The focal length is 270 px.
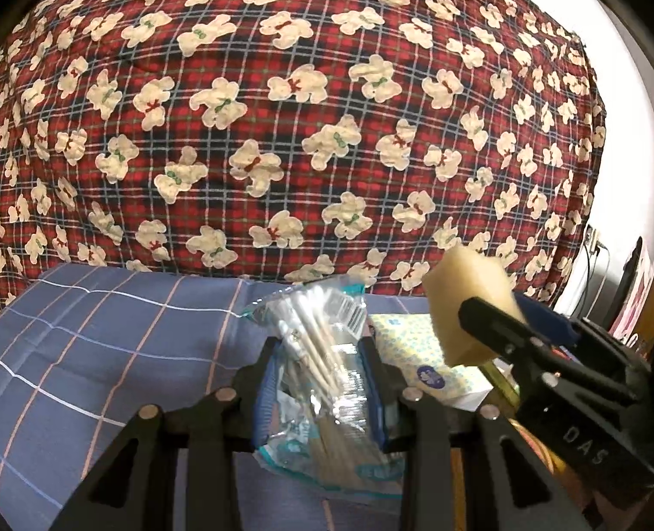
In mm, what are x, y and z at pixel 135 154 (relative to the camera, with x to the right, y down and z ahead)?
(-255, -154, 263)

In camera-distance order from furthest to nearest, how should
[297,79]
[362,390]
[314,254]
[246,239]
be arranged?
[314,254], [246,239], [297,79], [362,390]

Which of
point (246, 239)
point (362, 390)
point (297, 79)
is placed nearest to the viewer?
point (362, 390)

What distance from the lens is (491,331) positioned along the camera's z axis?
102mm

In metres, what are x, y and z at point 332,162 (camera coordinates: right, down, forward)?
(0.007, -0.138, 0.332)

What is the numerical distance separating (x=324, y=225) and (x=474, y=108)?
32.9 centimetres

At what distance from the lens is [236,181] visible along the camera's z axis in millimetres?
317

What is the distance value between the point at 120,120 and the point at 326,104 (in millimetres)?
282

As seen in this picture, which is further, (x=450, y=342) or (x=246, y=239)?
(x=246, y=239)

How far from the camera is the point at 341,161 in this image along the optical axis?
1.098ft

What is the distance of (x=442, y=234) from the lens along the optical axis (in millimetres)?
435

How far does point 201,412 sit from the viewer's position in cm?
6.4

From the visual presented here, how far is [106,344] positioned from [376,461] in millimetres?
278

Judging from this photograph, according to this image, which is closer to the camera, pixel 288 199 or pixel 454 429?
pixel 454 429

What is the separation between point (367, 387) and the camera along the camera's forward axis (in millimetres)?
89

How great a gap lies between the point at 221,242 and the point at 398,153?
282 mm

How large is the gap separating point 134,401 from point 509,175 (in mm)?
656

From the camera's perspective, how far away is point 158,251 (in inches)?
13.43

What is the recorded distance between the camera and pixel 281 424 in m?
0.09

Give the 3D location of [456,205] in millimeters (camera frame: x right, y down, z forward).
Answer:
(224, -106, 411)

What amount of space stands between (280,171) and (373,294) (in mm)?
264

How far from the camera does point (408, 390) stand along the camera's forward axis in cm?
7.9

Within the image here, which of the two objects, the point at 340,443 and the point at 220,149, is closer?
the point at 340,443
